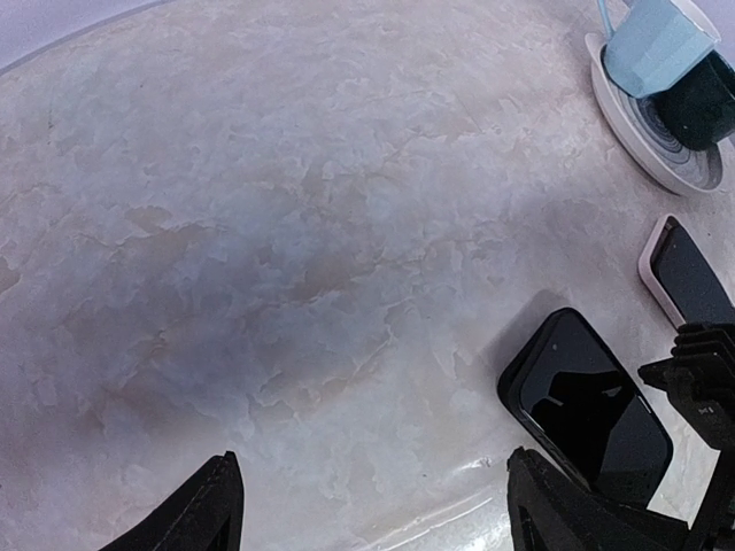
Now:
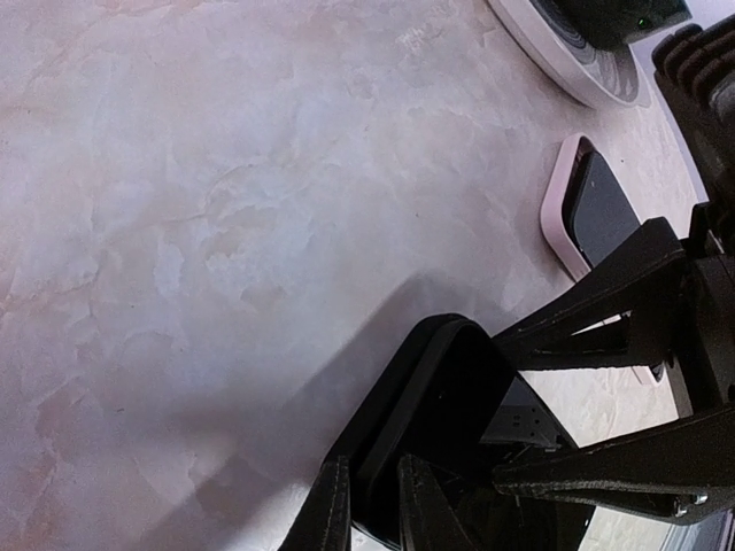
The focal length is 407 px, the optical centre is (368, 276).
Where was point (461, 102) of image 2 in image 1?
[592, 196]
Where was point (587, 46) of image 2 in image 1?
[683, 149]
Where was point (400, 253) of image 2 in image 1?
[558, 272]
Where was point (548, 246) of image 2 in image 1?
[642, 281]
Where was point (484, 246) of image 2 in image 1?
[602, 276]
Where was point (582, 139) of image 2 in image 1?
[670, 218]
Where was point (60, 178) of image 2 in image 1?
[406, 213]
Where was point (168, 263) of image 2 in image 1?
[456, 258]
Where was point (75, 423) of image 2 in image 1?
[405, 320]
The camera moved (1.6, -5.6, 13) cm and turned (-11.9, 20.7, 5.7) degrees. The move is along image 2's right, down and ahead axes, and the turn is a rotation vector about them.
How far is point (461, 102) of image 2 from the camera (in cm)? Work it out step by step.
In image 1: (592, 196)
Lens distortion: too large to triangulate
Depth by eye ≈ 16.4 cm
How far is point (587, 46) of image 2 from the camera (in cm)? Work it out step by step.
In image 1: (683, 149)
Lens distortion: too large to triangulate
Depth by eye ≈ 23.8 cm
